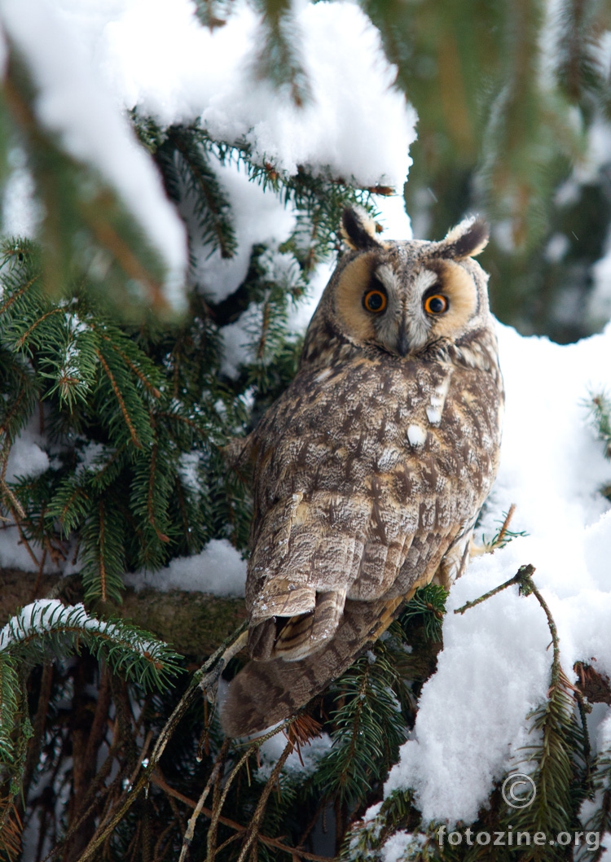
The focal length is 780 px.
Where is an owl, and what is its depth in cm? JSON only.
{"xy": [368, 464], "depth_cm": 46.1}
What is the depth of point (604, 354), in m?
0.638
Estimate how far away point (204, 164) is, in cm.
54.7
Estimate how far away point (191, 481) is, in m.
0.536
